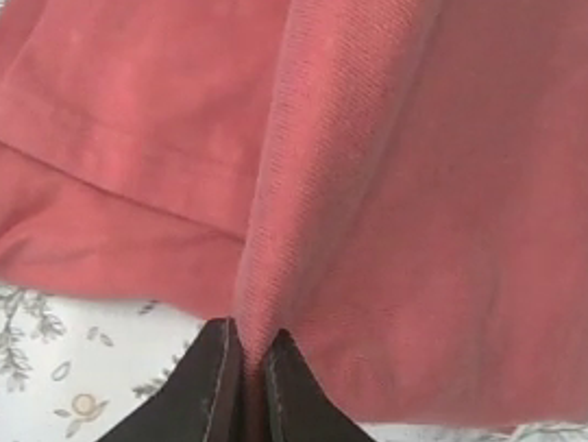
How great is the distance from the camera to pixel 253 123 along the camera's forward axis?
0.949ft

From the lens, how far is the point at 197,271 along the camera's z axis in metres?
0.292

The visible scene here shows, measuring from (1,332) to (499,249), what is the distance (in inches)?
6.84

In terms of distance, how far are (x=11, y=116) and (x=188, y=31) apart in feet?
0.221

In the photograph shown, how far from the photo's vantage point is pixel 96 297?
0.293 meters

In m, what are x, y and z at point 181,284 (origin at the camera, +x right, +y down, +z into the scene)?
(-0.039, 0.022, 0.292)

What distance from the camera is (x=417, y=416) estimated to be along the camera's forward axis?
0.885ft

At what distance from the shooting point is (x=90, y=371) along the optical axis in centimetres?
30.0

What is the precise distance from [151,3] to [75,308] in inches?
4.30

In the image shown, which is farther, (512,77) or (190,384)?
(512,77)

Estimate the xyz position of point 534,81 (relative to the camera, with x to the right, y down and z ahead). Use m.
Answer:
(0.075, -0.043, 0.271)

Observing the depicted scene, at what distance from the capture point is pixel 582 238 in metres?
0.285

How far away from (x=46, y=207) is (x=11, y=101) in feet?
0.127

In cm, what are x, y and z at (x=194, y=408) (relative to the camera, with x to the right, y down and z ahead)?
(-1.2, 2.3, 10.3)

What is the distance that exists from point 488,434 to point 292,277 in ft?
0.616

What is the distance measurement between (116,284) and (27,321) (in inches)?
1.47

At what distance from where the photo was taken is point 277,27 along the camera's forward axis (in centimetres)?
29.0

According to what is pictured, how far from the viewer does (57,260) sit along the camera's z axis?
29.0 cm

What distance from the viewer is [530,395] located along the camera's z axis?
0.937 feet
